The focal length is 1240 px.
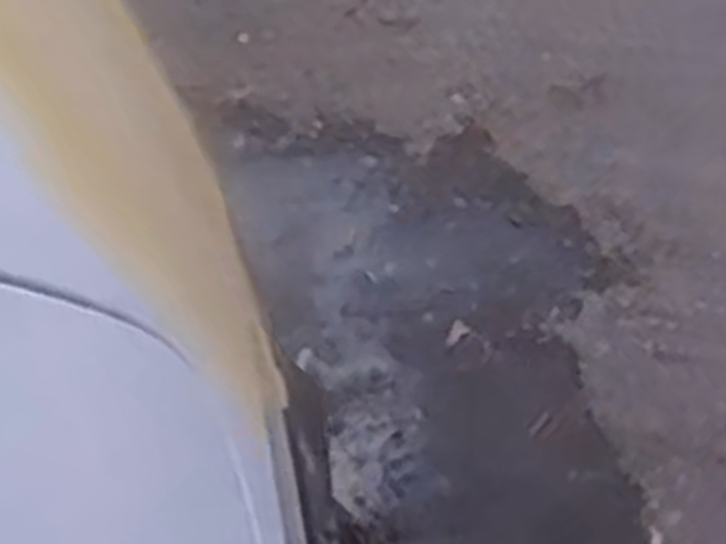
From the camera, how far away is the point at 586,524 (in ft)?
4.530

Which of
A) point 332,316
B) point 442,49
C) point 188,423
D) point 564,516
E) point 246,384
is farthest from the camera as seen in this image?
point 442,49

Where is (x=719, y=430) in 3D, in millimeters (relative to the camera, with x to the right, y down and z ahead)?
(421, 190, 1439)

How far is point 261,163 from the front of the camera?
165.9cm

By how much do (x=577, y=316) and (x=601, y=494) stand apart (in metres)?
0.239

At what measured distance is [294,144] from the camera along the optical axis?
5.539ft

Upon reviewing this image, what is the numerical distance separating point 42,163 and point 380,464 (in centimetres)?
105.0

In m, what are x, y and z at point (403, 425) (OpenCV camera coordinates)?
(0.049, 0.182, 1.491)

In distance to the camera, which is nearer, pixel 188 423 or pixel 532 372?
pixel 188 423

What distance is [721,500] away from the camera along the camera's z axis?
1.406 m

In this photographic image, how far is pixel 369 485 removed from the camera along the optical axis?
1.463 meters

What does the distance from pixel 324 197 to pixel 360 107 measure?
6.29 inches

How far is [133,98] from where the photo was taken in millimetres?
565

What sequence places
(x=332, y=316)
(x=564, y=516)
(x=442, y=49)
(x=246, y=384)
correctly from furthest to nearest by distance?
(x=442, y=49) > (x=332, y=316) > (x=564, y=516) > (x=246, y=384)

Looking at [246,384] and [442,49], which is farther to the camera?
[442,49]

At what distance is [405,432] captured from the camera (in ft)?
4.883

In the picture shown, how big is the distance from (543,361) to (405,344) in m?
0.170

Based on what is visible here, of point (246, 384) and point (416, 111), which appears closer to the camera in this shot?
point (246, 384)

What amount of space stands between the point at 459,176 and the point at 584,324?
287 millimetres

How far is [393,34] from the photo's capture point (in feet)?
5.718

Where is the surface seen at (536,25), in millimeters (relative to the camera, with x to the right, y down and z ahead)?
(242, -347, 1729)

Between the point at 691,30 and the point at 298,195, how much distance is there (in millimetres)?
602

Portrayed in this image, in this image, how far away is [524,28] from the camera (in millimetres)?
1726
